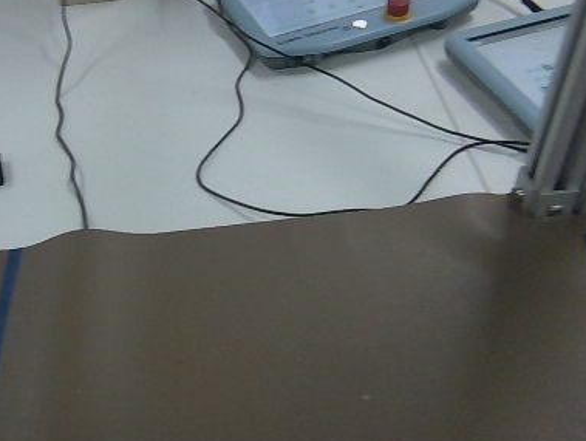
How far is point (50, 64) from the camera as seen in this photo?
2.897 feet

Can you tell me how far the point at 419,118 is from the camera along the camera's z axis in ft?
2.567

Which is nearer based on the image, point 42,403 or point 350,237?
point 42,403

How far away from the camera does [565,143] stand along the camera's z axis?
1.605ft

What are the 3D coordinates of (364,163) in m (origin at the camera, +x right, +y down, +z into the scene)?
(0.071, -0.058, 0.734)

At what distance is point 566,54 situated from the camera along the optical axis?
458mm

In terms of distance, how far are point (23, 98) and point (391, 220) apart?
0.518 meters

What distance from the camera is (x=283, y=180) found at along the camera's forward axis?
28.24 inches

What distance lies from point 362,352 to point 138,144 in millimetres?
414

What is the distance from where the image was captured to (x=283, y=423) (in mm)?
410

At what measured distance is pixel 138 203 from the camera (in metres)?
0.697

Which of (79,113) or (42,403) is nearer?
(42,403)

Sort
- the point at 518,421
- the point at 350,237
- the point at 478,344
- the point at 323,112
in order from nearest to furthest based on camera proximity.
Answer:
the point at 518,421 → the point at 478,344 → the point at 350,237 → the point at 323,112

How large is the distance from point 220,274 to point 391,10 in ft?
1.647

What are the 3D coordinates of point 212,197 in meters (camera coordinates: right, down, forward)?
(-0.079, -0.023, 0.700)

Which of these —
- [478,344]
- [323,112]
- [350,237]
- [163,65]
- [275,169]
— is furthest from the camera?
[163,65]

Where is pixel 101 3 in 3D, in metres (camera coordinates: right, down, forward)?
(-0.270, -0.306, 0.990)

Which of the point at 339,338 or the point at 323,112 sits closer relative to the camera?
the point at 339,338

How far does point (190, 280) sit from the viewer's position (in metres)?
0.488

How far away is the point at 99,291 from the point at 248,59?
1.536ft

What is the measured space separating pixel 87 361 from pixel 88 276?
72mm

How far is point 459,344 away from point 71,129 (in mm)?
517

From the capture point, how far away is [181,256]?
504 mm
